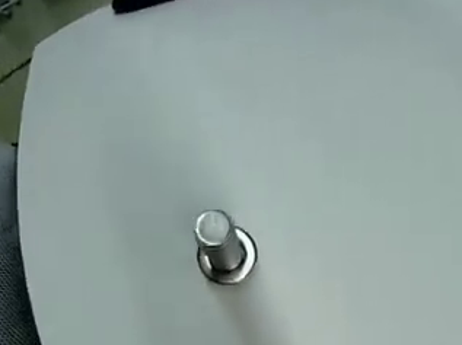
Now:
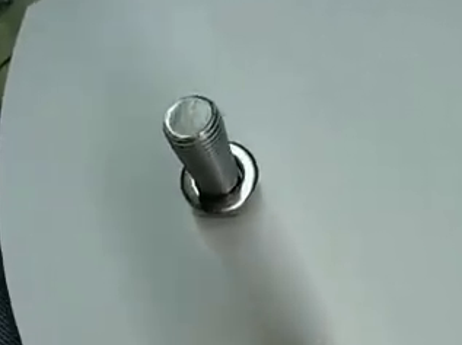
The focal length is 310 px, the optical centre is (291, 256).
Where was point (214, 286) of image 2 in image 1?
[222, 336]
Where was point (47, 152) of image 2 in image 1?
[71, 211]
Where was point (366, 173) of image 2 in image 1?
[340, 248]
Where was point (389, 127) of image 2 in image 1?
[361, 206]
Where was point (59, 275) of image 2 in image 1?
[89, 322]
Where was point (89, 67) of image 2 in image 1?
[105, 132]
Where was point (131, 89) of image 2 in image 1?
[147, 162]
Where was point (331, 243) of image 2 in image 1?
[311, 304]
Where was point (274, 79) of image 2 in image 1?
[268, 163]
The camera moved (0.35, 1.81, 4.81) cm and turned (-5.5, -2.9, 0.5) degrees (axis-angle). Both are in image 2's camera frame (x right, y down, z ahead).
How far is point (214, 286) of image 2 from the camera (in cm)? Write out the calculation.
Match in image 1: (222, 336)
Lens distortion: small
Corrected for the turn = (222, 336) rotated by (5.5, 2.9, -0.5) degrees = (240, 305)
Disparity in x = 240 - 214 = 26 px
Pixels from centre = 240 - 291 = -51 px
Depth = (focal length * move right - pixels from centre * move ahead) / disparity = (310 * 0.35 - (-51) * 4.81) / 26 = (108.5 - (-245.31)) / 26 = 353.81 / 26 = 13.6 cm
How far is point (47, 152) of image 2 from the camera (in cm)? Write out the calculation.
Match in image 1: (71, 211)
Lens distortion: too large to triangulate
Depth ≈ 15.4 cm
